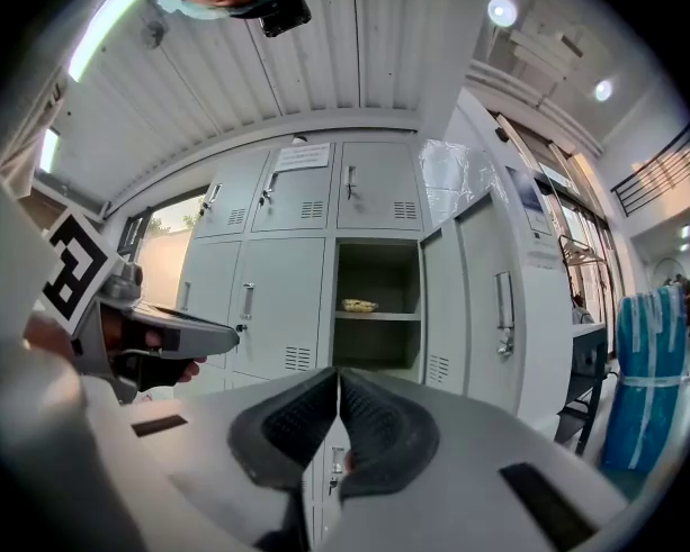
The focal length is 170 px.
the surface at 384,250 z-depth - 55.1cm
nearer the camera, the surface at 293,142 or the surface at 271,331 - The surface at 271,331
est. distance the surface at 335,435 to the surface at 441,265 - 51.8cm
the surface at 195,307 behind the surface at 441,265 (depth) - 8.4cm
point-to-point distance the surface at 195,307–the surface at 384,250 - 67.4cm
